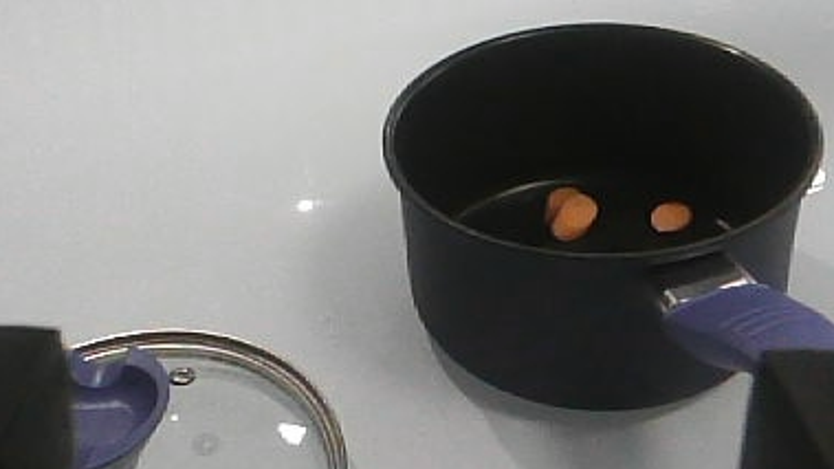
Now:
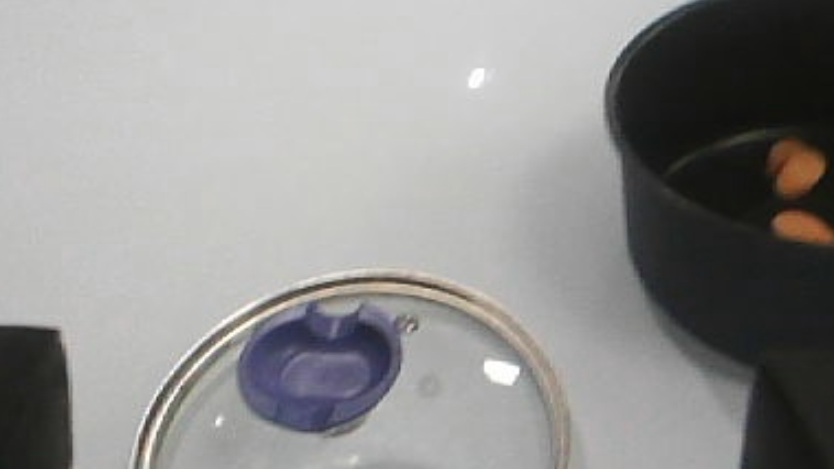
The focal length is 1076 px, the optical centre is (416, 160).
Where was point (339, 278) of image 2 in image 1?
[118, 337]
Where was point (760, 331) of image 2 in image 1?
[532, 360]
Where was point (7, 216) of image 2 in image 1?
out of view
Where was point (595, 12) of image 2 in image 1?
[389, 78]
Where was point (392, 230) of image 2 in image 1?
[176, 289]
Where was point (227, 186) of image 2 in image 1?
[1, 253]
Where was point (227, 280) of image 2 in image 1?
out of view
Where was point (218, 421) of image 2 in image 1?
out of view
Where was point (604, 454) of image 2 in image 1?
out of view
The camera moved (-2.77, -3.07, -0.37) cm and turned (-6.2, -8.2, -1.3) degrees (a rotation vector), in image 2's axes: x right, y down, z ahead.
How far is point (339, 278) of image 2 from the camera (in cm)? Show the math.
Same point in image 1: (118, 337)
Lens distortion: small
Corrected for the turn = (118, 337) rotated by (6.2, 8.2, 1.3) degrees = (279, 211)
Disparity in y = 211 - 278 = -67 px
Pixels from centre = 211 - 160 = 51 px
Depth = (focal length × move down - pixels from centre × move ahead) / disparity = (1076 × (-3.07) - 51 × (-0.37)) / (-67) = (-3303.32 - (-18.87)) / (-67) = -3284.45 / (-67) = 49.0 cm
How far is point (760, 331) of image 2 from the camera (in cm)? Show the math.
Same point in image 1: (532, 360)
Lens distortion: small
Corrected for the turn = (532, 360) rotated by (6.2, 8.2, 1.3) degrees = (685, 249)
Disparity in y = 249 - 331 = -82 px
Pixels from centre = 249 - 160 = 89 px
Depth = (focal length × move down - pixels from centre × move ahead) / disparity = (1076 × (-3.07) - 89 × (-0.37)) / (-82) = (-3303.32 - (-32.93)) / (-82) = -3270.39 / (-82) = 39.9 cm
